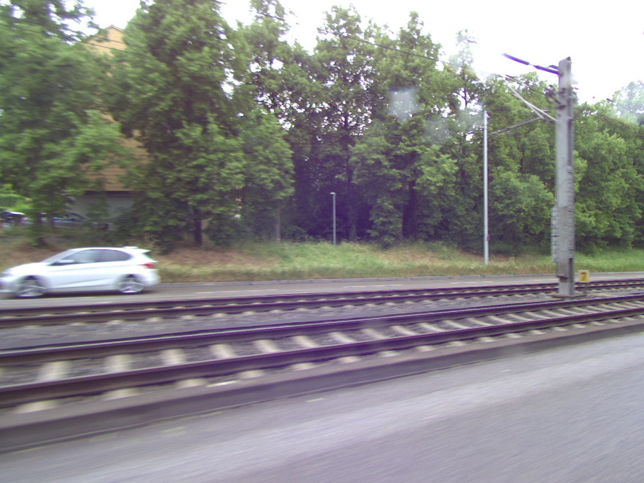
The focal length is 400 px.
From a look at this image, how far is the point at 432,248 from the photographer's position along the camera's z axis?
28.1 meters

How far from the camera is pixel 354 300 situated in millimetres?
10628

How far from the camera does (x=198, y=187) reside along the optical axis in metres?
19.7

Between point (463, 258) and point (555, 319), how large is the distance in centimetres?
1809

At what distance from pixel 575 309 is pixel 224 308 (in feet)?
27.6

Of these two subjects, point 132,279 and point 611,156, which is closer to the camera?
point 132,279

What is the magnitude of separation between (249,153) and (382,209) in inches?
390

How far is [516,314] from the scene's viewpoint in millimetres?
8669

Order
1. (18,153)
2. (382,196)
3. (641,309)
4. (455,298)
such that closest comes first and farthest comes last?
(641,309), (455,298), (18,153), (382,196)

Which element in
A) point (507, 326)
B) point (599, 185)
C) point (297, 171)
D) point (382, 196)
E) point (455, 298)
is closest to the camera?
point (507, 326)

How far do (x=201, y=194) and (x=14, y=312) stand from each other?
11116 millimetres

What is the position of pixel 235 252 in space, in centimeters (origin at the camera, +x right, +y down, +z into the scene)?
(-450, 54, 2101)

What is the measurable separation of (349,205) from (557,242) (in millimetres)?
22273

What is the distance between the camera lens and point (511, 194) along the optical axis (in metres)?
26.4

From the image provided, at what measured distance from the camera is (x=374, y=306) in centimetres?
978

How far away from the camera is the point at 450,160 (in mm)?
24467

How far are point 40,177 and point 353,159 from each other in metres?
16.6

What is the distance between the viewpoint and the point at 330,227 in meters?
34.3

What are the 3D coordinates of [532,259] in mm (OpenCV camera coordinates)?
(15299, 1261, 28069)

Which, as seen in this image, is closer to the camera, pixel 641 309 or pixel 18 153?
pixel 641 309

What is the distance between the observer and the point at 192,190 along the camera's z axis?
767 inches

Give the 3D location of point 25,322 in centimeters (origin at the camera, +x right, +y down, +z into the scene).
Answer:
(-533, 140, 744)

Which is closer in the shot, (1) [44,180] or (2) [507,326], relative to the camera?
(2) [507,326]
